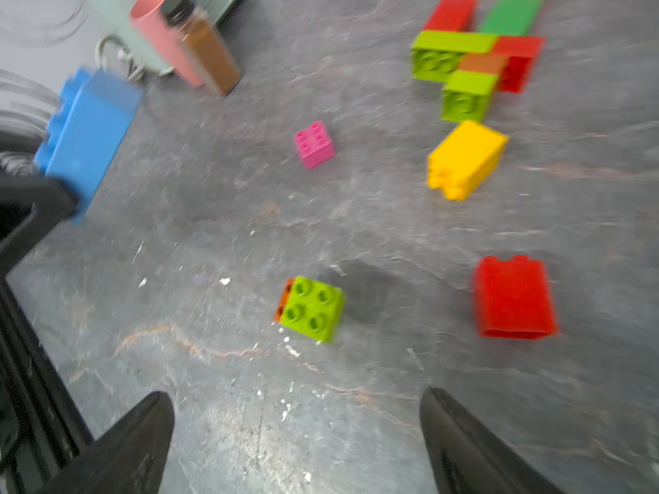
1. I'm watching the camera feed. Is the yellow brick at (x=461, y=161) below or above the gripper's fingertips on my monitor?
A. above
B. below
A. above
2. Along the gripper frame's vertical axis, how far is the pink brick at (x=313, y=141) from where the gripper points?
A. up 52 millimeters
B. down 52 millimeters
A. up 52 millimeters
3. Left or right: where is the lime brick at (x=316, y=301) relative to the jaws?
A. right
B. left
A. right
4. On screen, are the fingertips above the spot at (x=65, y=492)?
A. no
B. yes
B. yes
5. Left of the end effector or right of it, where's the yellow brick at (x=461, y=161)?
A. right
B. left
A. right
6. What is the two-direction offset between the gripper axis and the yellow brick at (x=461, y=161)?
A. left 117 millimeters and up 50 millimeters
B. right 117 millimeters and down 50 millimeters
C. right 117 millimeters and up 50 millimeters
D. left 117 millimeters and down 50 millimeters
C. right 117 millimeters and up 50 millimeters
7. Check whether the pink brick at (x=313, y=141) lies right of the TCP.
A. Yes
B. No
A. Yes
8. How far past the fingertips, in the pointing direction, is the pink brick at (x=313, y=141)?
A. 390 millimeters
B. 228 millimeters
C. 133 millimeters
B. 228 millimeters
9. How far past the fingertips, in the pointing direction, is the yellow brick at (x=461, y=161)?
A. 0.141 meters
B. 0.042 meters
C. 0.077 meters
A. 0.141 meters
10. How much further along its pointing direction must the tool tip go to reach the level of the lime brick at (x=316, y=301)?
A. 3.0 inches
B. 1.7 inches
A. 3.0 inches
